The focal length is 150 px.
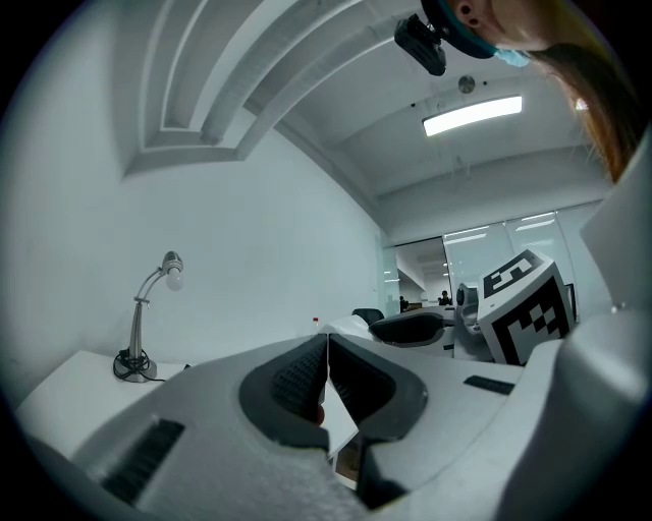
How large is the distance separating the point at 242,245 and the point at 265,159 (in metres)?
0.649

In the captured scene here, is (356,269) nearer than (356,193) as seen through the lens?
Yes

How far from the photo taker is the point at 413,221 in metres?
2.537

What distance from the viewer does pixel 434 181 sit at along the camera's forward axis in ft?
7.760

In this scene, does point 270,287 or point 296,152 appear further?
point 296,152

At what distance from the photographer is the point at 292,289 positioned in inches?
36.96

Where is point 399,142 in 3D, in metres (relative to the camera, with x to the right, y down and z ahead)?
(1.092, -1.751, 1.850)

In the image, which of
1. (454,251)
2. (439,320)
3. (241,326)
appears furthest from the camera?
(454,251)

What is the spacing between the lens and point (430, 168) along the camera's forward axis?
7.092ft

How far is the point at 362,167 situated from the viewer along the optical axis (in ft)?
7.817

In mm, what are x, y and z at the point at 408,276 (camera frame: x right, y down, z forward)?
(2171, 449, 3829)

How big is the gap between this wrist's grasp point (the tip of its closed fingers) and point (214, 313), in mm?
718

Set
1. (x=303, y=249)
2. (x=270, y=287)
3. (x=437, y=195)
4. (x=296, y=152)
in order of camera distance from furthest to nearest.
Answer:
(x=437, y=195), (x=296, y=152), (x=303, y=249), (x=270, y=287)

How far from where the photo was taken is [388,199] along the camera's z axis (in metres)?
2.889

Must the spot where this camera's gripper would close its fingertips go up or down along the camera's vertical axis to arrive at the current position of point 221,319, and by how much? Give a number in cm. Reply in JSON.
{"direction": "down", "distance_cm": 21.9}

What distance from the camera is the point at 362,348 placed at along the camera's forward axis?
0.257 feet

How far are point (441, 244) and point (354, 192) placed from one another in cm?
184.5

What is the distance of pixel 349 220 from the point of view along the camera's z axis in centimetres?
167.3

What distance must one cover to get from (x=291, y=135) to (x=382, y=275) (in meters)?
2.100

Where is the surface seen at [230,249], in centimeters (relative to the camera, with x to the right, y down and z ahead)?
(-47.4, -4.8, 68.8)

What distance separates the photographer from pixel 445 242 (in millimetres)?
2149

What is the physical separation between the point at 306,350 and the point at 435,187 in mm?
3334

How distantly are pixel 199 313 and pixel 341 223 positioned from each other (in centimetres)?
135.7

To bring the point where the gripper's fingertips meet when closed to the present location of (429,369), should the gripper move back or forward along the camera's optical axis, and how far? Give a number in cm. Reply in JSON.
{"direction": "back", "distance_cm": 5.7}

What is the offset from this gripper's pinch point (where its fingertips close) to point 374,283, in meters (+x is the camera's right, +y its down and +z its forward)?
(0.599, 0.252, 1.793)

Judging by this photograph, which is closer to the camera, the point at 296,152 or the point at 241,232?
the point at 241,232

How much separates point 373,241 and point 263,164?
167.0cm
